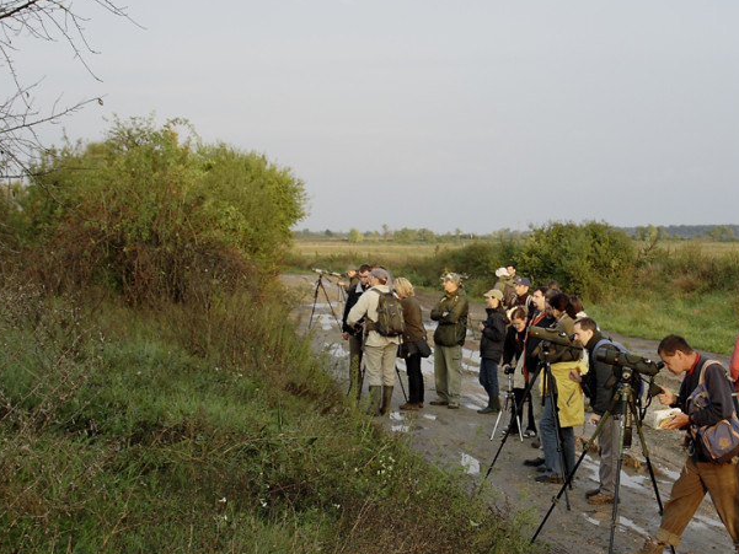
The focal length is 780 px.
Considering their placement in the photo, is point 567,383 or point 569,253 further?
point 569,253

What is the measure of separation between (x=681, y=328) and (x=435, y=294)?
1604 centimetres

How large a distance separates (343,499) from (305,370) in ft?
15.3

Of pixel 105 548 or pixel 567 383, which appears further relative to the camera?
pixel 567 383

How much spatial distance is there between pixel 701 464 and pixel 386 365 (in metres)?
5.37

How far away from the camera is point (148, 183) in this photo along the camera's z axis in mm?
13230

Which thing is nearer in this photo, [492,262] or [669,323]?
[669,323]

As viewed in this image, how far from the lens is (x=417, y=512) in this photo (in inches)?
219

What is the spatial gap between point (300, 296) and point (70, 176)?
9.05 meters

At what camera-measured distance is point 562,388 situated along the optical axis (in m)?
8.27

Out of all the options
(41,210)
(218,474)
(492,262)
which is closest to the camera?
(218,474)

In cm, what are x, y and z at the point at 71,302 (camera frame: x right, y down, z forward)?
(-340, 31, 924)

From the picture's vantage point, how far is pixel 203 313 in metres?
10.9

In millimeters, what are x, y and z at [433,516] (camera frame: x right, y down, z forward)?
(465, 1741, 5604)

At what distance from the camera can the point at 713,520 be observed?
748cm

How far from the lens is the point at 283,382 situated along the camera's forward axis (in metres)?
9.19

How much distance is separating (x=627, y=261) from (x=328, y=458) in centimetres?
2562

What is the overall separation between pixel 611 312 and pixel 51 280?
67.0 feet

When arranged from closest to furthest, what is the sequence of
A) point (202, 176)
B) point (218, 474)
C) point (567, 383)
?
point (218, 474)
point (567, 383)
point (202, 176)

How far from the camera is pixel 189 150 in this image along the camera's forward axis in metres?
18.9

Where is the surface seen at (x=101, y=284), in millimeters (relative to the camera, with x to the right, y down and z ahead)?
(-3949, 121, 11898)

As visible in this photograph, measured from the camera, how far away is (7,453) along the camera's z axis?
3.99 m

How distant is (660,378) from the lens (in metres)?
13.9
